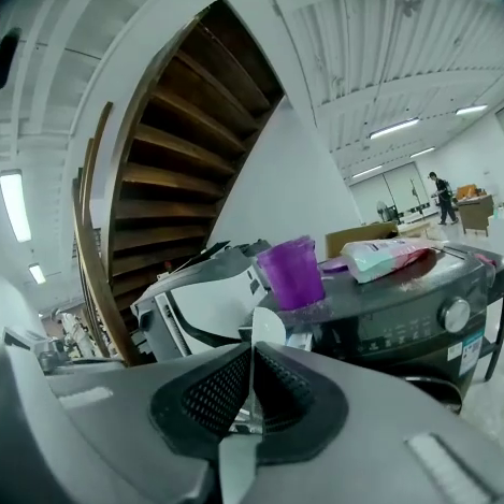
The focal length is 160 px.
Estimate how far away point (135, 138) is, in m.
0.691
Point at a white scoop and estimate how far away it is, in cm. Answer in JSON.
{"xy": [267, 329], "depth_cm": 12.0}
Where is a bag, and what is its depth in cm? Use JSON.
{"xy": [388, 257], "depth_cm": 32.7}
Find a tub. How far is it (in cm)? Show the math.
Pixel: (294, 270)
Opposite edges: (269, 282), (317, 267)
Size in pixels = √((317 - 269)² + (282 - 267)²) = 50 px
Real size ≈ 13.1 cm
Depth = focal length · real size / size in pixels = 160 · 13.1 / 50 = 41.9 cm
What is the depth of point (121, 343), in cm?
105.6
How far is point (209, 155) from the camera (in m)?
1.327
